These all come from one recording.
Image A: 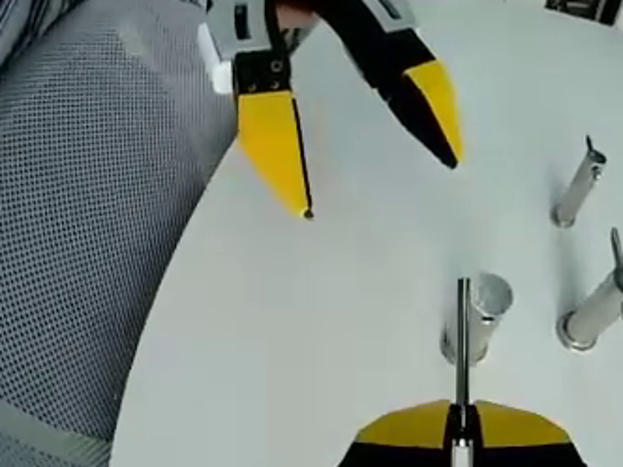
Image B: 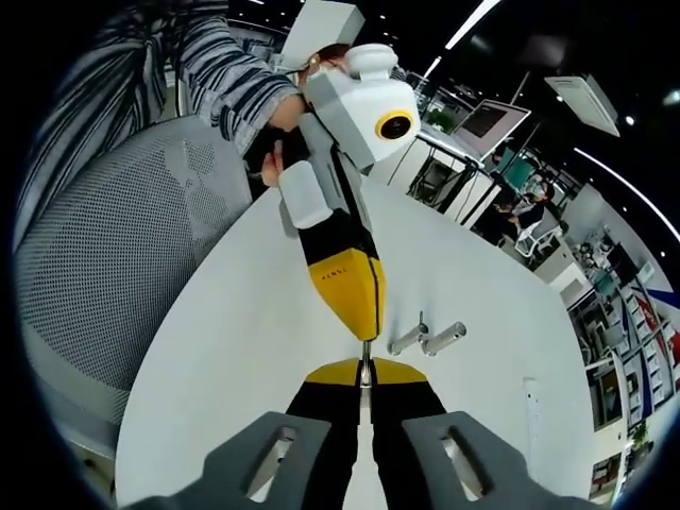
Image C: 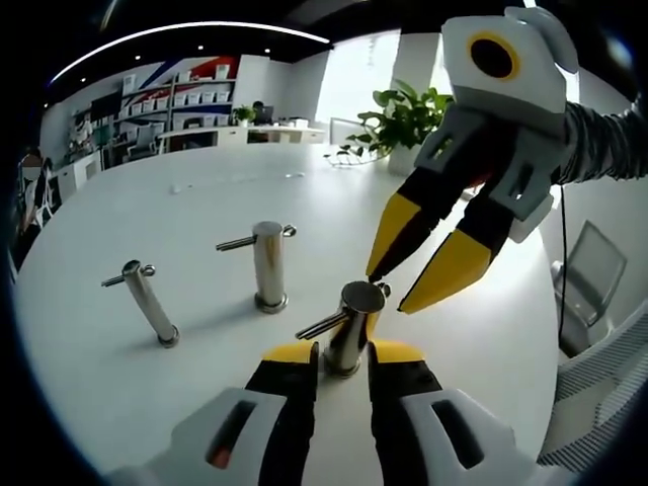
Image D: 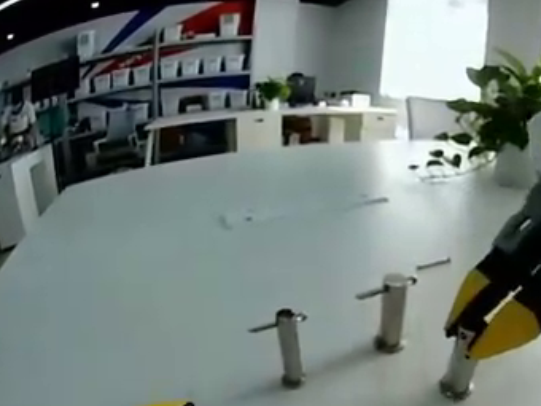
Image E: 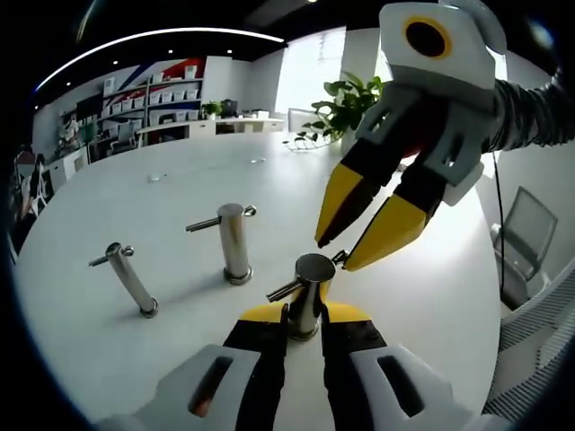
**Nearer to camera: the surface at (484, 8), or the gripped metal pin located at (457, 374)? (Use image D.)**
the gripped metal pin located at (457, 374)

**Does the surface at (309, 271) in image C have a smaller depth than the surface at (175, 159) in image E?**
yes

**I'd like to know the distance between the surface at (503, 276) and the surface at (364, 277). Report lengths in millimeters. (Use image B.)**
about 583 mm

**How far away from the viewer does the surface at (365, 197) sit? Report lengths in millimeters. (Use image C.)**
about 414 mm

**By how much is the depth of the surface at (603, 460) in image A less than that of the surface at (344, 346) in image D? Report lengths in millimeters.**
115 mm

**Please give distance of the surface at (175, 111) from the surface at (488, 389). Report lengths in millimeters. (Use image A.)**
about 306 mm

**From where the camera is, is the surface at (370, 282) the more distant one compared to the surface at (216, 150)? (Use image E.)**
no

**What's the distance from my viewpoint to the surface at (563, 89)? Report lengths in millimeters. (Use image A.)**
about 328 mm

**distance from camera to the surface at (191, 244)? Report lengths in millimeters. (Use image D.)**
about 470 mm

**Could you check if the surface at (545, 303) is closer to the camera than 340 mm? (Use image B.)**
no

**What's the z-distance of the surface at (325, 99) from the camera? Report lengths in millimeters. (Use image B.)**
about 108 mm

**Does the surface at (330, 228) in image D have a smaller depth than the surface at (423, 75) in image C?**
yes

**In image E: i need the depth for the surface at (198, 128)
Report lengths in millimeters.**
about 2218 mm

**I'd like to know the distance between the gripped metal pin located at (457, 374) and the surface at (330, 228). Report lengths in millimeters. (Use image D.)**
about 320 mm

